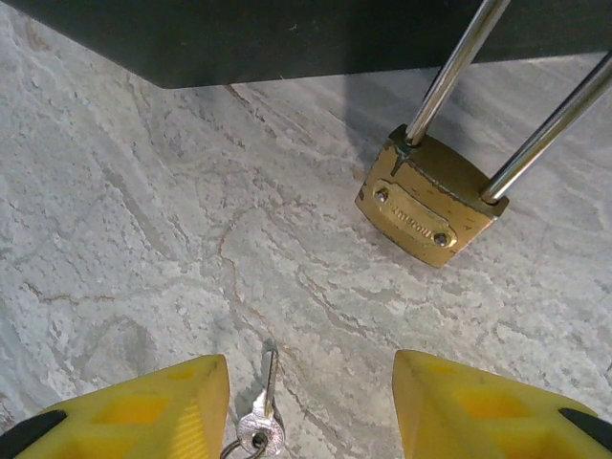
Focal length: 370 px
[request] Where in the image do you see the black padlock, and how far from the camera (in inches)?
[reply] can't see any black padlock
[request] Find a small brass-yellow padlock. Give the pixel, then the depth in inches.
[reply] (x=427, y=210), 3.6 in
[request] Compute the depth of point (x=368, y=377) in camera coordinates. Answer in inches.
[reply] 4.3
